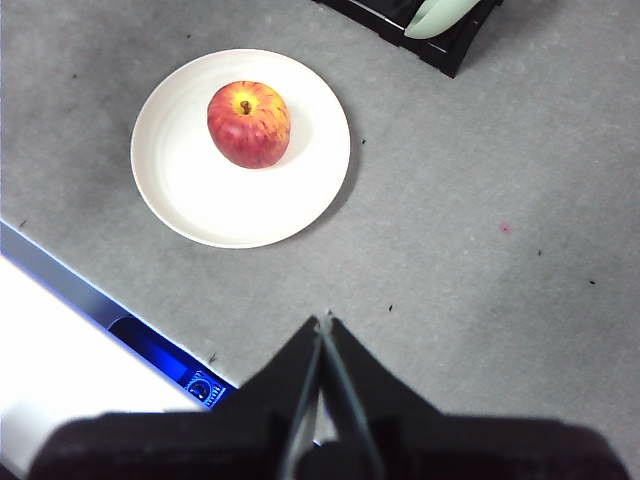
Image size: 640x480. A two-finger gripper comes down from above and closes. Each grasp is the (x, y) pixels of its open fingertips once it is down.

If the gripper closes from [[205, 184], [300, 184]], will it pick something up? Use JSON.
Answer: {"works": false, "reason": "misses"}

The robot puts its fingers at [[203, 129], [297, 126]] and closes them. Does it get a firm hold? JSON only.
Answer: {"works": true}

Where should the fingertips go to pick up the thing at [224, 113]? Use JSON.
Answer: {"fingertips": [[201, 141], [300, 114]]}

